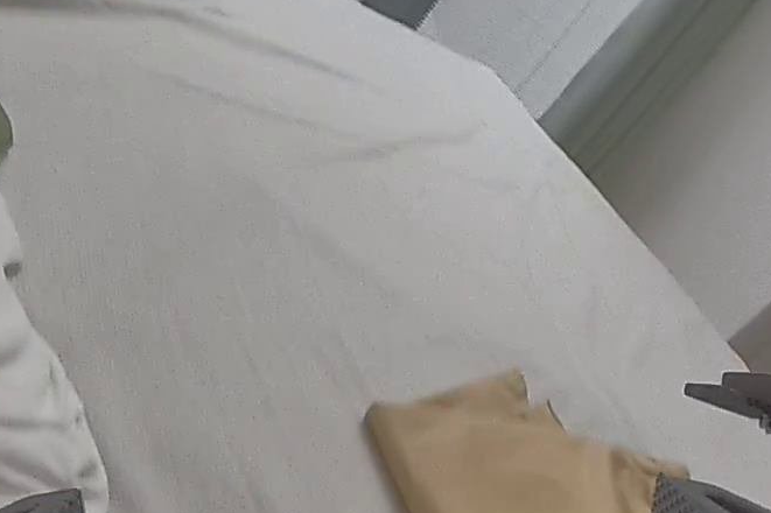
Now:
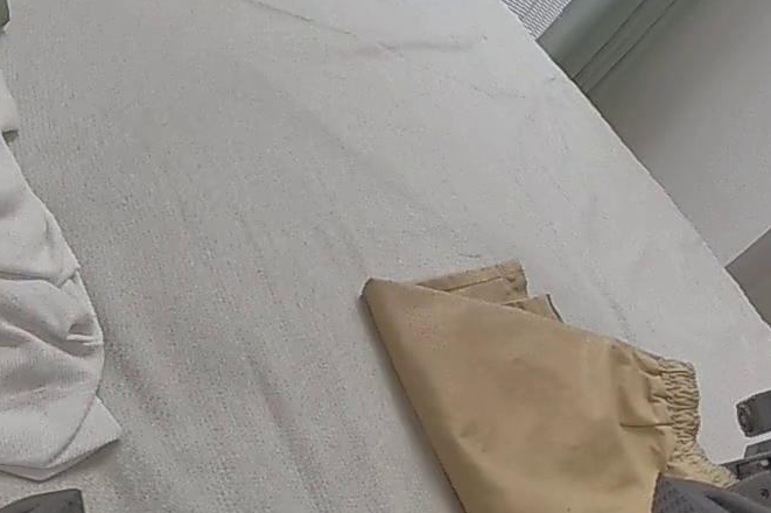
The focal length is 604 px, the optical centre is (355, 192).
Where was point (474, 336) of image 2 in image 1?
[477, 453]
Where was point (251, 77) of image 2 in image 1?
[253, 189]
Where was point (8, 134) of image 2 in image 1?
[11, 269]
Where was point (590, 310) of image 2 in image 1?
[592, 411]
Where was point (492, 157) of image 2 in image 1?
[495, 254]
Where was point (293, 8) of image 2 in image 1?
[295, 110]
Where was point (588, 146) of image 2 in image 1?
[591, 229]
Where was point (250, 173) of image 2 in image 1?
[252, 294]
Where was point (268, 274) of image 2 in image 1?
[270, 401]
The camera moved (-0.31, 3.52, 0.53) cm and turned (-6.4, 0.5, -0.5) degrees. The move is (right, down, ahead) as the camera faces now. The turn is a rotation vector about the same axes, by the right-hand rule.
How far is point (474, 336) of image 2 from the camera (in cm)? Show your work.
Match in image 1: (477, 453)
Lens distortion: too large to triangulate
Depth by eye: about 37.4 cm
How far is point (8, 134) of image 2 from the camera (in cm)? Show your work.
Match in image 1: (11, 269)
Lens distortion: too large to triangulate
Depth by eye: about 28.9 cm
